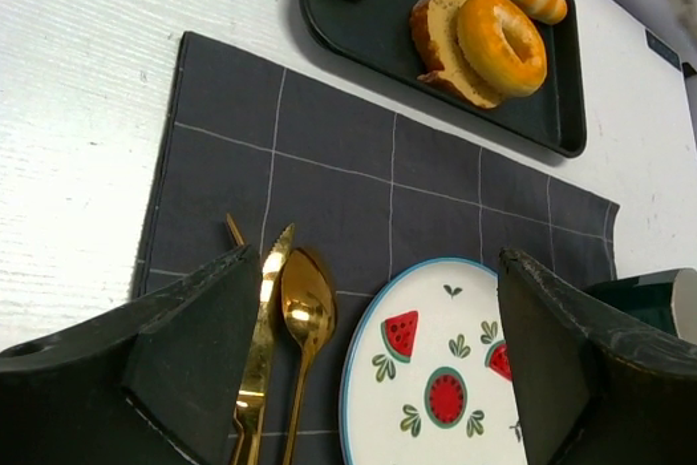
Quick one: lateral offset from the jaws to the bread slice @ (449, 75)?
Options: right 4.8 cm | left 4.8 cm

right 4.8 cm

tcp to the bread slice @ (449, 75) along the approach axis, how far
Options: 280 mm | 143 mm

280 mm

